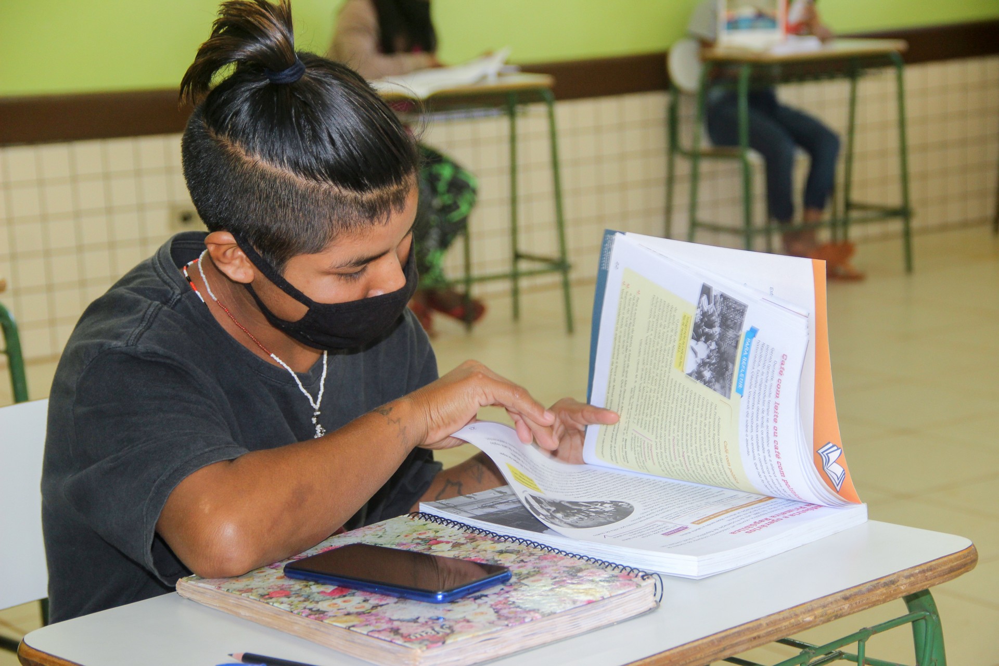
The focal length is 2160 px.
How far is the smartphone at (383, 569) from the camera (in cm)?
187.8
